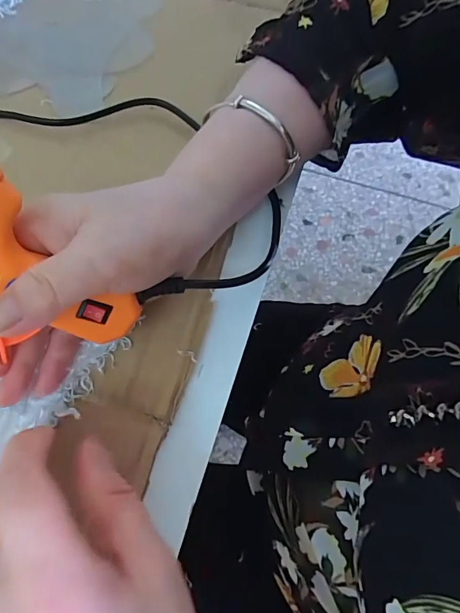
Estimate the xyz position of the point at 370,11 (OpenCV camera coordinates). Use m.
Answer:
(0.071, -0.159, 0.239)

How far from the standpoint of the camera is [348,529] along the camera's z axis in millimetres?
263

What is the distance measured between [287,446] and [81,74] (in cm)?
31.0

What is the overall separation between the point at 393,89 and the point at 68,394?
0.25m

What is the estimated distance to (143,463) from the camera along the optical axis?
216 millimetres

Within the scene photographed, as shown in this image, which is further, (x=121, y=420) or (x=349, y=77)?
(x=349, y=77)

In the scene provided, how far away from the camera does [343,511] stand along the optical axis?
270mm

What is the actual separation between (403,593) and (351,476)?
92mm

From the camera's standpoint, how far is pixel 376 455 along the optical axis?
9.40 inches

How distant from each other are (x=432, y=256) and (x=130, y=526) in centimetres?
19.0

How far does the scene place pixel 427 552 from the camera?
0.18 metres

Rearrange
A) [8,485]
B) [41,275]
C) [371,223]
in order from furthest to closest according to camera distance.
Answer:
[371,223] > [41,275] > [8,485]

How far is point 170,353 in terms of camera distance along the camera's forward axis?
236 millimetres

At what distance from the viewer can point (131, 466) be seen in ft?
0.71

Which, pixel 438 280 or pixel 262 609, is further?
pixel 262 609

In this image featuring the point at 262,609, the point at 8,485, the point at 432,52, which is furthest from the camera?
the point at 262,609

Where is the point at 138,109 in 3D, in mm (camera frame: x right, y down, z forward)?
(-69, -141, 292)

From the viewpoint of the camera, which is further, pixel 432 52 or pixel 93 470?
pixel 432 52

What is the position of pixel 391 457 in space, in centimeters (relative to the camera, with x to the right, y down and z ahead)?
(7.6, 7.4, 23.0)

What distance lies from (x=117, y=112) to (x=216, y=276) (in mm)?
141

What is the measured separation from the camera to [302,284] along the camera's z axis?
3.887 feet

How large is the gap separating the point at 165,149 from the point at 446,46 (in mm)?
173

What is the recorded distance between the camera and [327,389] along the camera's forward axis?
29.7 centimetres
